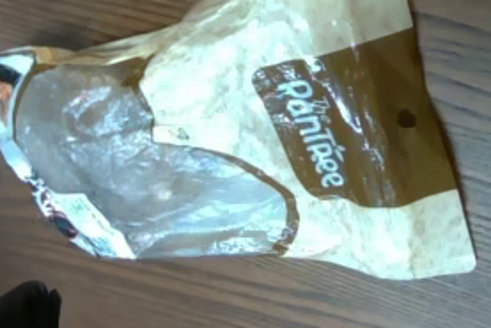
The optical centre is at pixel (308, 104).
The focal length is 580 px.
Where would the brown label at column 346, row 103 be in the camera's coordinate system (x forward, y left, z up)? Give x, y, z in cm.
=> (21.7, -1.4, 0.0)
